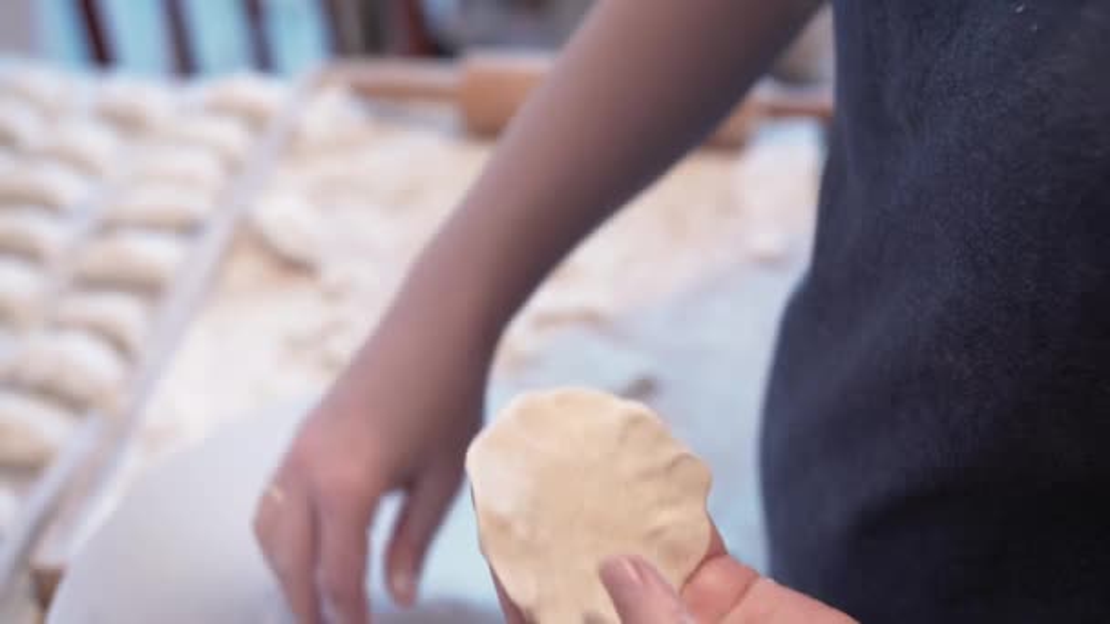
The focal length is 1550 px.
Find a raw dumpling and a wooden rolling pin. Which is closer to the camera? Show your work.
Raw dumpling: pixel (72, 369), depth ≈ 107.1 cm
Wooden rolling pin: pixel (519, 73), depth ≈ 129.5 cm
Depths: 107.1 < 129.5
Answer: raw dumpling
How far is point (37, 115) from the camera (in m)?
1.349
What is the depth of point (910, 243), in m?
0.723
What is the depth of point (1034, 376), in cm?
68.2
